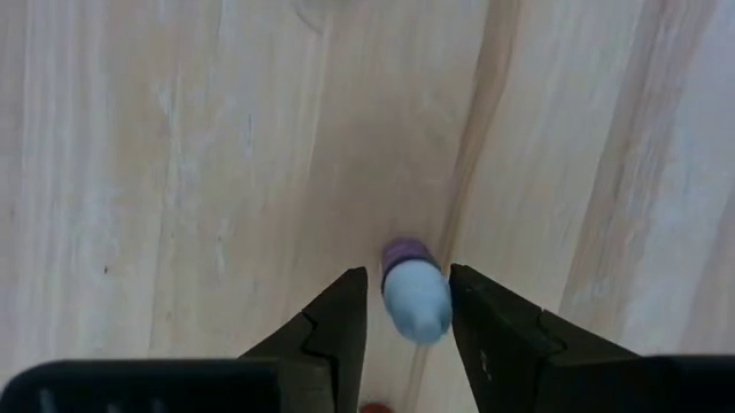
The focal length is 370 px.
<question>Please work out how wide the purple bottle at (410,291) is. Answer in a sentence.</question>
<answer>A grasp on the purple bottle at (410,291) requires a jaw opening of about 1.7 centimeters.</answer>
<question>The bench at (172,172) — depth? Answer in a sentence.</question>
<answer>The bench at (172,172) lies at roughly 12.2 centimeters from the camera.</answer>
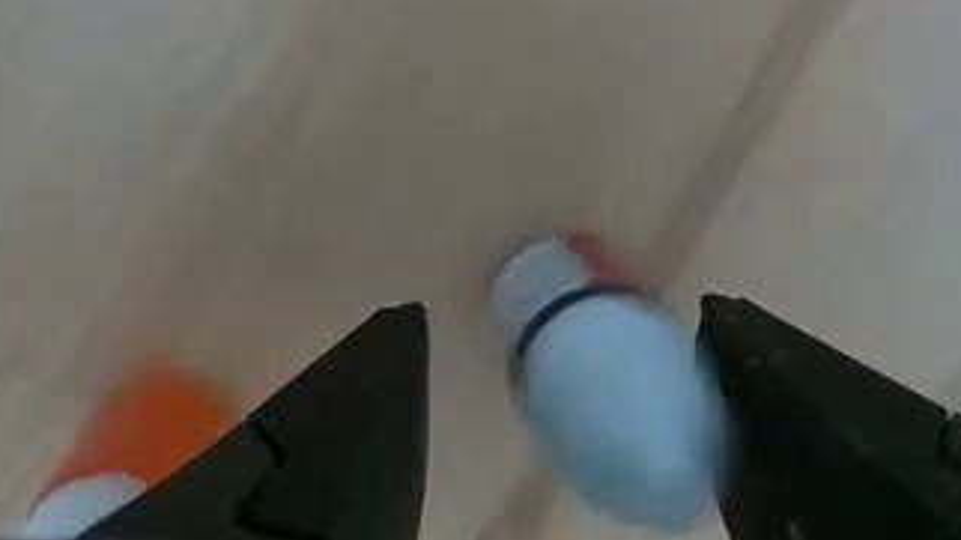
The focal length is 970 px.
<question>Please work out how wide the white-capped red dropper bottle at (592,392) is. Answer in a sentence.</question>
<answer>A grasp on the white-capped red dropper bottle at (592,392) requires a jaw opening of about 1.9 centimeters.</answer>
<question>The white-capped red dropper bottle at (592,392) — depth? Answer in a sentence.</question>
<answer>The white-capped red dropper bottle at (592,392) lies at roughly 9.5 centimeters from the camera.</answer>
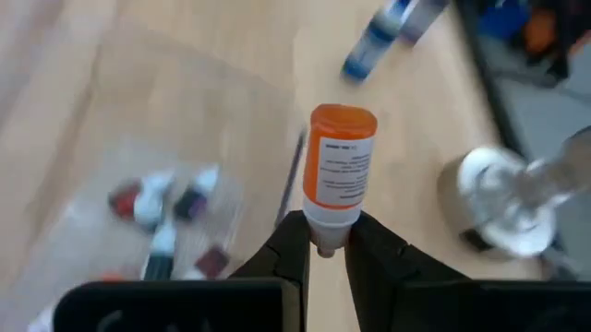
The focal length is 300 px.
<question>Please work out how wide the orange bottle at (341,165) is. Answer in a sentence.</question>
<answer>A grasp on the orange bottle at (341,165) requires a jaw opening of about 1.7 centimeters.</answer>
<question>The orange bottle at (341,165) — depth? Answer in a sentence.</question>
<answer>The orange bottle at (341,165) lies at roughly 7.3 centimeters from the camera.</answer>
